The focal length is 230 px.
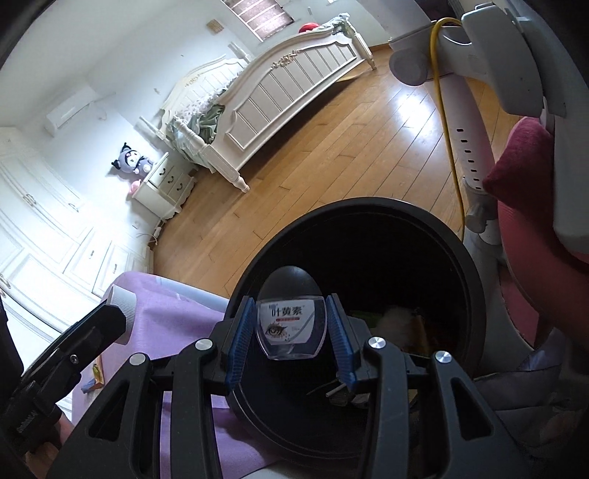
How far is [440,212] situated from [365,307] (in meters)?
0.504

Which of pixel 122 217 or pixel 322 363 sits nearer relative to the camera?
pixel 322 363

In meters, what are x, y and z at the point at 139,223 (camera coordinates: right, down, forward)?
(-1.894, -0.296, 2.412)

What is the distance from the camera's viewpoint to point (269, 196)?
1.337m

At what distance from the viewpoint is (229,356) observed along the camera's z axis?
0.073 metres

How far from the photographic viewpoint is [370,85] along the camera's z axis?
4.878 feet

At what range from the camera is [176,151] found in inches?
107.19

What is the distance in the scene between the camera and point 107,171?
2074mm

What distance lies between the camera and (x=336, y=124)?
138.8cm

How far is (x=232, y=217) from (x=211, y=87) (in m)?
2.701

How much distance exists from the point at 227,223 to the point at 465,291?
147.2 centimetres

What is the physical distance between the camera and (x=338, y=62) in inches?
59.64

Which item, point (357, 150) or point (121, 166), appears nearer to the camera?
point (357, 150)

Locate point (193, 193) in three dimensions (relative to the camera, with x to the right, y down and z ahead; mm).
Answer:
(-1148, -634, 2522)

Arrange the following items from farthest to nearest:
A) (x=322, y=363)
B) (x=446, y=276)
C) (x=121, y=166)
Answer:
(x=121, y=166) > (x=322, y=363) > (x=446, y=276)

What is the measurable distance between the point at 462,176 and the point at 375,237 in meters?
0.687

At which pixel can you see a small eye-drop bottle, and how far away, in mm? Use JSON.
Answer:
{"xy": [291, 328], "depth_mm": 119}

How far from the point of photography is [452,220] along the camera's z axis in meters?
0.579
